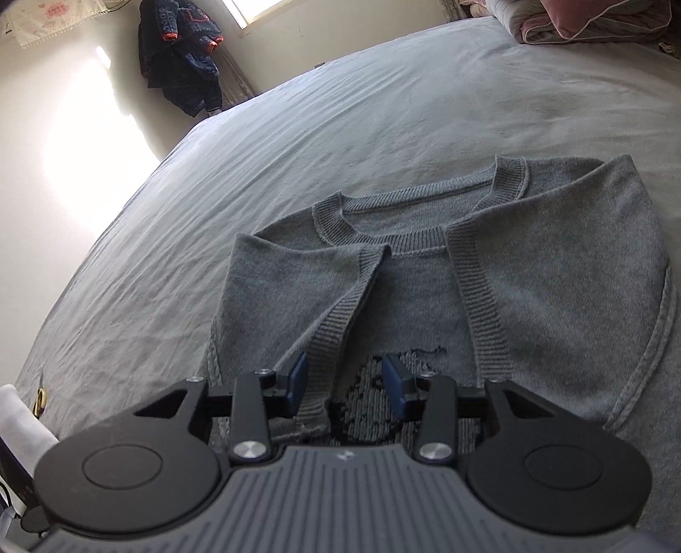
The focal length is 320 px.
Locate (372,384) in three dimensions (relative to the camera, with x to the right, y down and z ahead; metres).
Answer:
(0.016, 0.055, 0.164)

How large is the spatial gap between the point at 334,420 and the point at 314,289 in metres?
0.10

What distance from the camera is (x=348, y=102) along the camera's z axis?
1.760ft

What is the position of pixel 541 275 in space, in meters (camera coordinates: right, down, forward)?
(0.116, -0.004, 0.160)

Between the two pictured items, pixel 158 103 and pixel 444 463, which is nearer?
pixel 444 463

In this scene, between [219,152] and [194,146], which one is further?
[194,146]

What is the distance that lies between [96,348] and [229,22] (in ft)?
8.19

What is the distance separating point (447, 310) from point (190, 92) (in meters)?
2.35

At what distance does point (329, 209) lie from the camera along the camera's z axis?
29.3cm

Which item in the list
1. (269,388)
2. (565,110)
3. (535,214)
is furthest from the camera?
(565,110)

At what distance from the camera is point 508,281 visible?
0.554 ft

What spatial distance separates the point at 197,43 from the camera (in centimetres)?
155.1

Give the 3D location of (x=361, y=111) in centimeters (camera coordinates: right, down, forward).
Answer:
(3.0, -28.4, 47.1)

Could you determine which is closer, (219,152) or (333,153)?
(333,153)

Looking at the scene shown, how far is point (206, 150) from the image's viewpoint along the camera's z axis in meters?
0.88

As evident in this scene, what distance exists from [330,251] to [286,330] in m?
0.08

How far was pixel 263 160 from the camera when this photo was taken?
0.51 m

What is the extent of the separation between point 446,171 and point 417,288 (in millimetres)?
134

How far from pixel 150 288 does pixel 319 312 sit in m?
0.34

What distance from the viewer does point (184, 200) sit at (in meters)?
0.60

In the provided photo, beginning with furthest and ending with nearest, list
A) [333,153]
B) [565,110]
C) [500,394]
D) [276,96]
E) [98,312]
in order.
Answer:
[276,96]
[98,312]
[333,153]
[565,110]
[500,394]

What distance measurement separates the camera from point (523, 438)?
55 mm

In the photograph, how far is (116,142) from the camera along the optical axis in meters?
1.51
